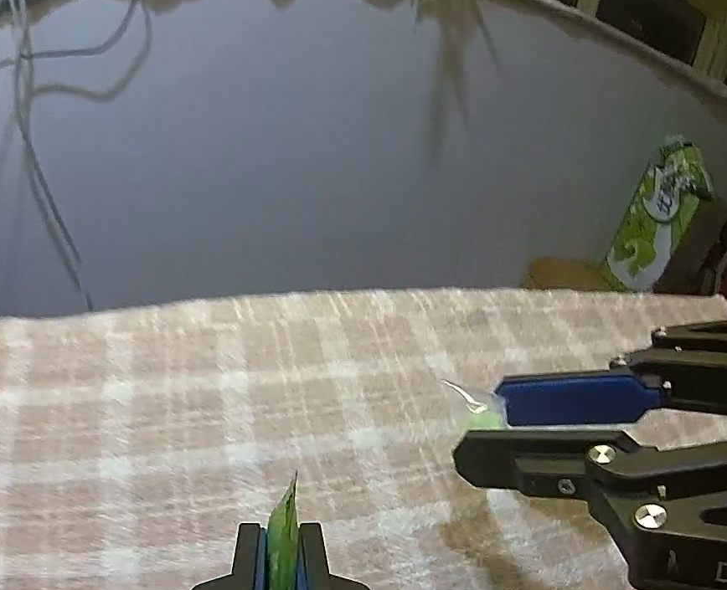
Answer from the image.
**Question:** What's the range from the camera to point <443, 450>? Answer in a sentence.
**Answer:** It's roughly 0.217 m from the lens.

**Question:** Is it point <458, 62> or point <583, 567> that's closer to the camera? Answer in a sentence.
**Answer:** The nearer one is point <583, 567>.

**Question:** Where along the depth axis is point <552, 401>, counting from the camera? Tell me briefly.
**Answer:** Roughly 0.166 m from the viewpoint.

**Question:** Give me the range from the camera to point <389, 398>. Answer in a sentence.
**Answer:** I'd estimate 0.234 m.

**Question:** Seen from the camera, which is farther off, point <621, 117> or point <355, 555>? Answer in a sentence.
**Answer:** Point <621, 117> is the farther one.

**Question:** what is distance between point <389, 398> and point <355, 555>
Tell me briefly.
**Answer:** Looks like 0.081 m.

